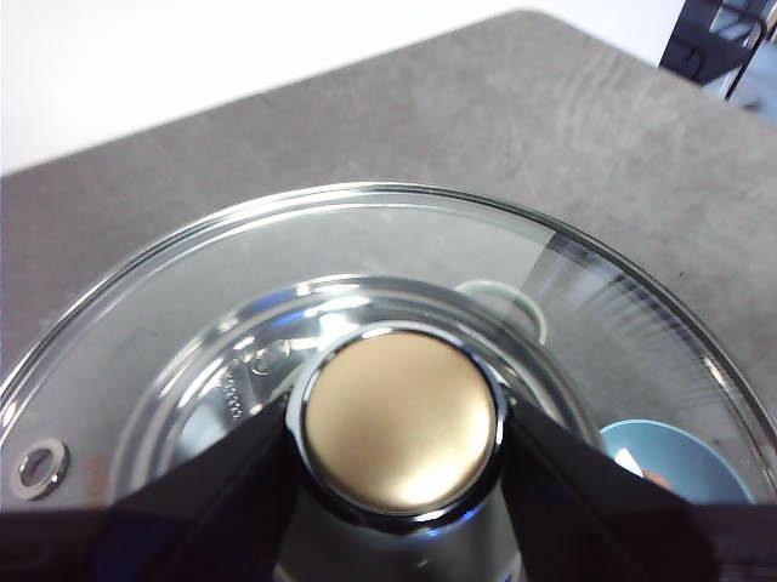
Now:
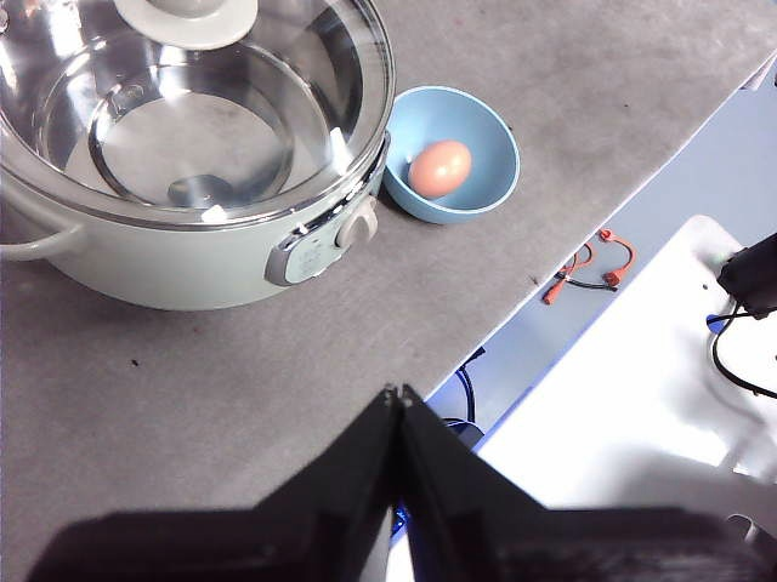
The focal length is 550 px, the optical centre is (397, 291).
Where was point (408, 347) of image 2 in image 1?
out of view
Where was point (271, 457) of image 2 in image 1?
out of view
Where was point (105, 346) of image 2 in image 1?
out of view
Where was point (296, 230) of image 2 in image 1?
out of view
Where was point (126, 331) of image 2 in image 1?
out of view
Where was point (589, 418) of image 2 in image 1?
out of view
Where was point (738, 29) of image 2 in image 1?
out of view
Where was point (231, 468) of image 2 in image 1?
out of view
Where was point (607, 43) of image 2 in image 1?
out of view
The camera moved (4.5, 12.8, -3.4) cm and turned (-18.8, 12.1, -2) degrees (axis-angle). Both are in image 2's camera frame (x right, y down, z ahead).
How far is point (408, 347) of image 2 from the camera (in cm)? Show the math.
Match in image 1: out of view, so can't triangulate
Depth ≈ 42.1 cm
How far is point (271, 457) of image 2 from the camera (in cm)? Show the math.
Match in image 1: out of view, so can't triangulate
Depth ≈ 36.7 cm
